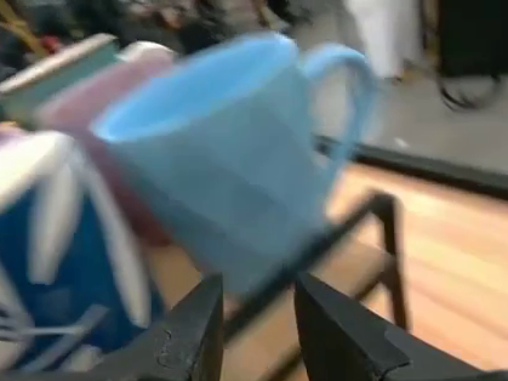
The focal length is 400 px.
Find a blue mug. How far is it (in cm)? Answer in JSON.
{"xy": [209, 137], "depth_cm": 13.3}
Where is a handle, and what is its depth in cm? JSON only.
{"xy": [332, 55], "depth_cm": 17.0}
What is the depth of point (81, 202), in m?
0.119
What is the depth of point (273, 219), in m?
0.159
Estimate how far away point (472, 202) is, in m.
0.399
